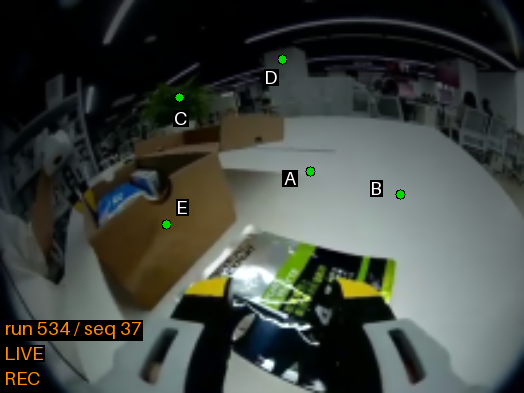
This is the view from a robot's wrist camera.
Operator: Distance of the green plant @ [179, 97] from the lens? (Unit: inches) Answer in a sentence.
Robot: The camera is 26.0 in from the green plant @ [179, 97].
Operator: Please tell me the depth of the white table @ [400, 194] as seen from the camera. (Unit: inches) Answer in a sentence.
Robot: The camera is 8.1 in from the white table @ [400, 194].
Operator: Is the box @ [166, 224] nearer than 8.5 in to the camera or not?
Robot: Yes
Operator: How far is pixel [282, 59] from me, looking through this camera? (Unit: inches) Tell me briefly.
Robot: 162.1 in, roughly.
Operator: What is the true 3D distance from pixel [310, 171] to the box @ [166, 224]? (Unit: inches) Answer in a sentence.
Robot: I get 10.1 in.
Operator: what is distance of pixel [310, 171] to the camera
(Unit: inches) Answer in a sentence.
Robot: The depth is 12.6 in.
